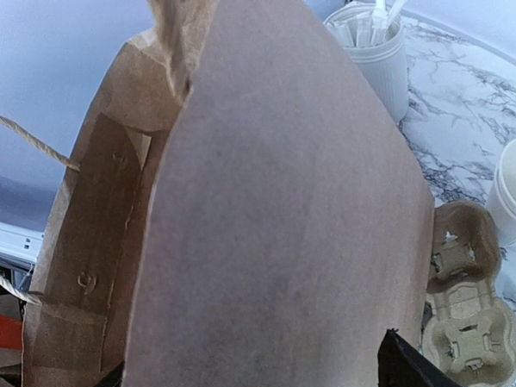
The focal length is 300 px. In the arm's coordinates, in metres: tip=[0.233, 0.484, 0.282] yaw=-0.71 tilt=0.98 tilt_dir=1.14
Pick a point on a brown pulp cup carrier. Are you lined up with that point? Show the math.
Brown pulp cup carrier: pixel (471, 336)
Going straight down, the gripper lands at: (356, 343)
Offset right in the image: about 0.130 m
Offset up in the image: about -0.012 m, after correcting for the viewing angle (in raw pixels, the point is above the landing spot)
Image right, in the arm's axes = (cos(yaw), sin(yaw)) = (cos(-0.71), sin(-0.71)) = (0.758, -0.652)
Image up, in the arm's axes = (-sin(yaw), cos(yaw)) = (0.652, 0.758)
Move = offset right * image right + offset up * image up = 0.130 * (0.758, -0.652) + (-0.012) * (0.652, 0.758) = (0.091, -0.094) m
Target = tip + move = (0.233, 0.484) + (0.091, -0.094) = (0.324, 0.390) m
Distance to move = sqrt(0.091^2 + (-0.094)^2) = 0.131 m
Lined up (within 0.02 m)? 0.131 >= 0.02, so no
